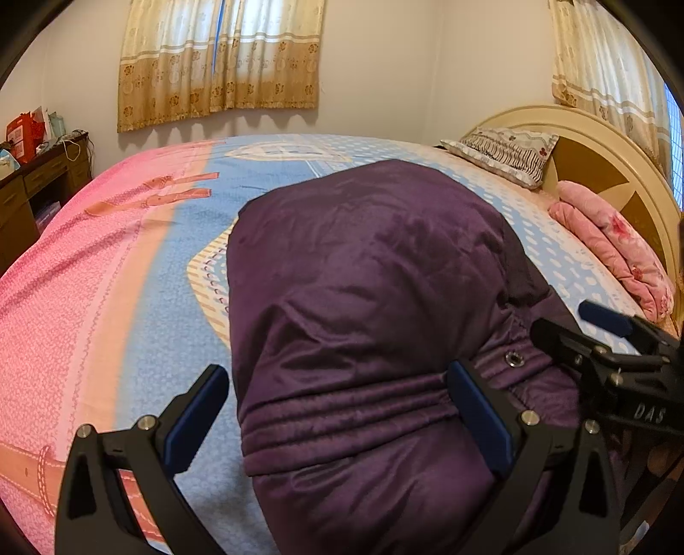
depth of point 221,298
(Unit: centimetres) ~20.1 centimetres
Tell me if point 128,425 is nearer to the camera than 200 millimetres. Yes
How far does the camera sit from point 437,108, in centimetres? ~158.4 centimetres
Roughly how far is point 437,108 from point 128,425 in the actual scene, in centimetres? ~231.2 centimetres
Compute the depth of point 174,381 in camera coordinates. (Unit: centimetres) ~13.9 centimetres
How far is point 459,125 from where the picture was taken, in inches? ~56.8 inches
